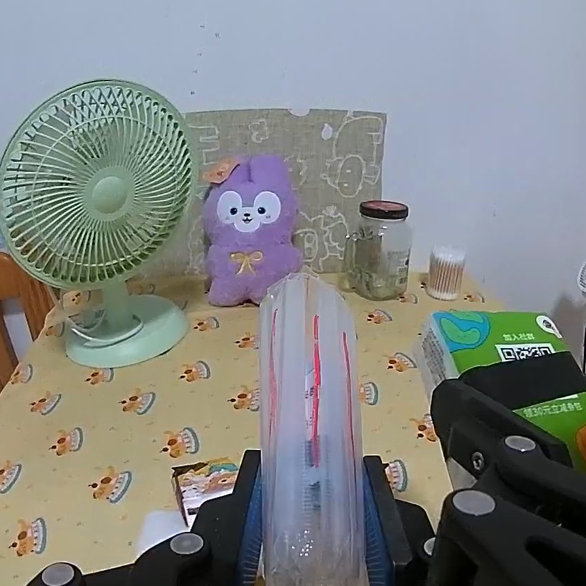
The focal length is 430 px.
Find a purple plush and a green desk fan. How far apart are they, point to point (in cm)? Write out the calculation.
Purple plush: at (252, 208), depth ~ 57.1 cm
Green desk fan: at (97, 174), depth ~ 33.4 cm
Offset across the image ~ 12.2 cm
Depth offset = 57.1 - 33.4 = 23.7 cm
Straight-line distance = sqrt(offset across the image**2 + depth offset**2) = sqrt(12.2**2 + 23.7**2) = 26.7 cm
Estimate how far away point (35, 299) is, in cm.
61.8
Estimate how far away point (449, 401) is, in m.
0.120
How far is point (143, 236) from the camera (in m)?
0.406
